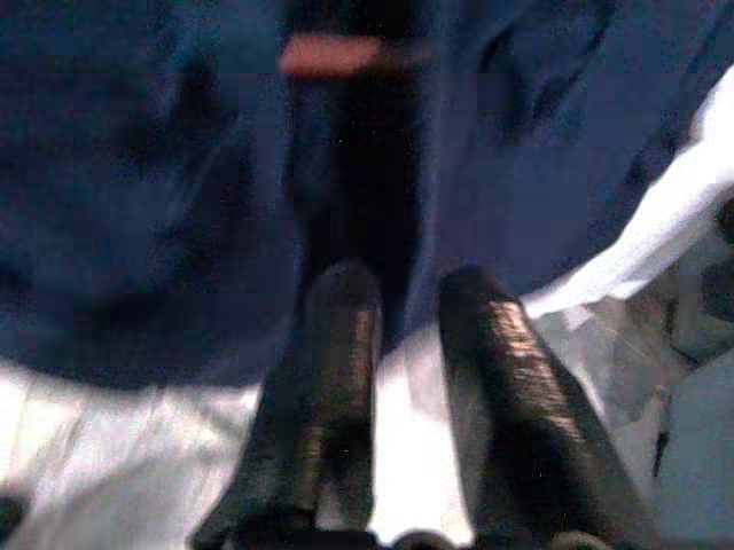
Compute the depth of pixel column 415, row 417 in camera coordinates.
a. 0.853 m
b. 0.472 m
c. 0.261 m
a
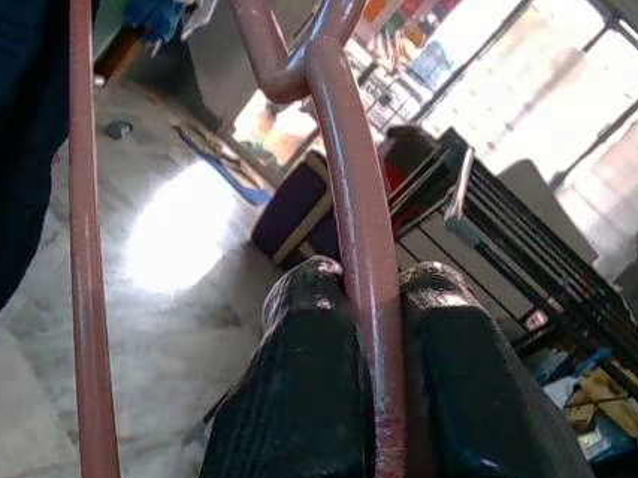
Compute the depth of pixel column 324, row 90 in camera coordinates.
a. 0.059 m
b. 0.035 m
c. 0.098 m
c
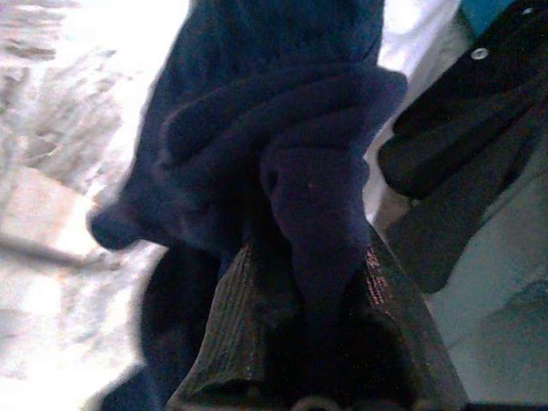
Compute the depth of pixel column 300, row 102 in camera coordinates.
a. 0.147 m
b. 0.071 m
b
